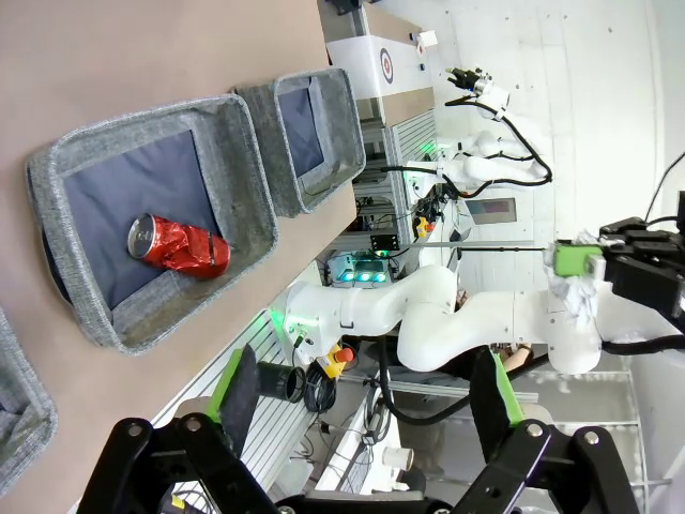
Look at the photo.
> How much distance separates the camera from the surface at (x=576, y=43)?
1.99m
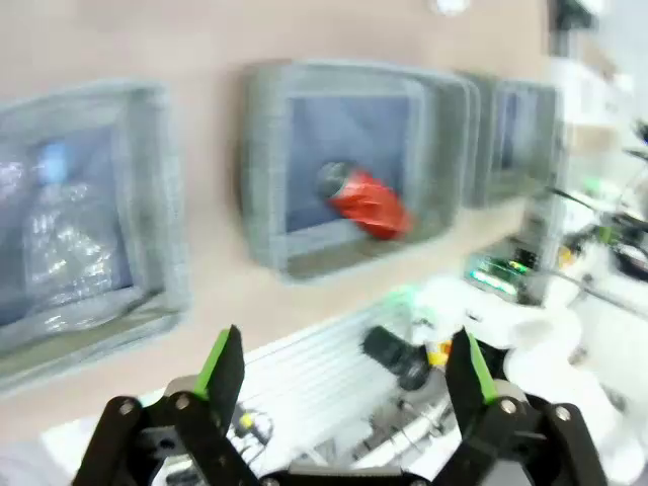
> How much distance separates the camera from the surface at (x=38, y=297)?
0.28m
